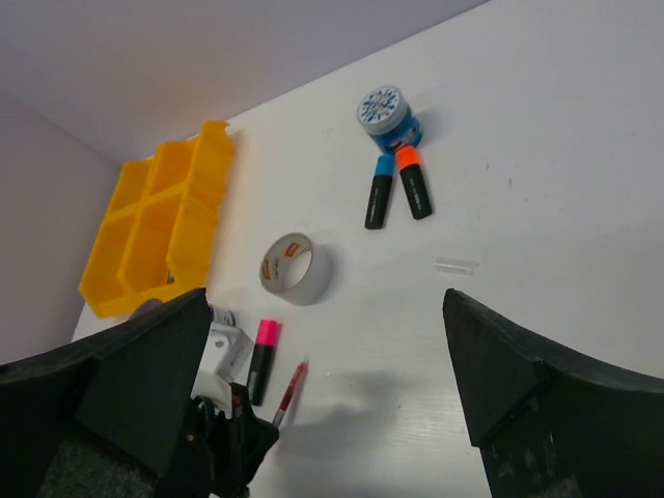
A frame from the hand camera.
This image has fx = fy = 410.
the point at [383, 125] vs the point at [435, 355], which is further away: point at [383, 125]
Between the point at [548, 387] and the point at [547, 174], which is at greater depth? point at [547, 174]
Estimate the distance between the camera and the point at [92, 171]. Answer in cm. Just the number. 95
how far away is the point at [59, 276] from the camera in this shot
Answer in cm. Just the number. 84
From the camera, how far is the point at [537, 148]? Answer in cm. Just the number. 45
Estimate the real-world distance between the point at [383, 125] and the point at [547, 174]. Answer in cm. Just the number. 20
